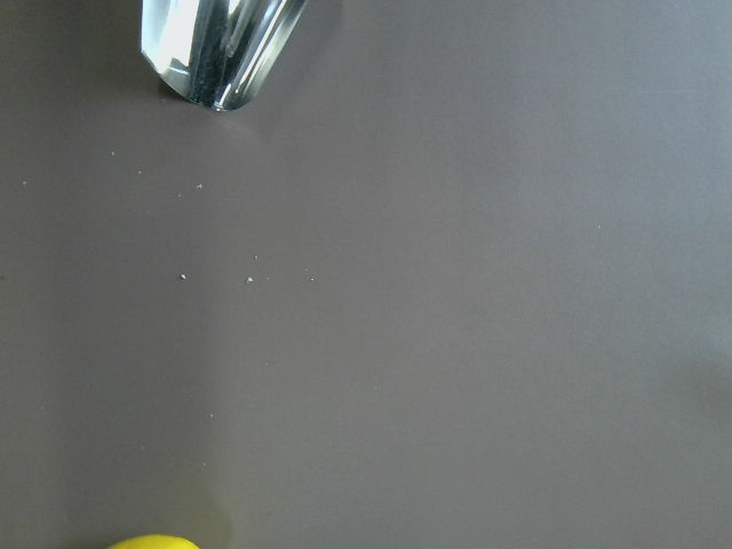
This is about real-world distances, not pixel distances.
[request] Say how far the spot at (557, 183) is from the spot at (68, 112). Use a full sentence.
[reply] The real-world distance between the spot at (557, 183) and the spot at (68, 112) is approximately 301 millimetres.
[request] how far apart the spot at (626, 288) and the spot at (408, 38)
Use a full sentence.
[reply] The spot at (408, 38) lies at a distance from the spot at (626, 288) of about 210 millimetres.
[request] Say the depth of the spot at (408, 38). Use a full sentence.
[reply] Looking through the camera, the spot at (408, 38) is about 323 millimetres away.
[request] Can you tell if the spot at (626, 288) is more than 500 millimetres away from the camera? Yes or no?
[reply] no
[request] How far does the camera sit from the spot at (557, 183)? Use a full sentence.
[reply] The distance from the camera to the spot at (557, 183) is 335 millimetres.
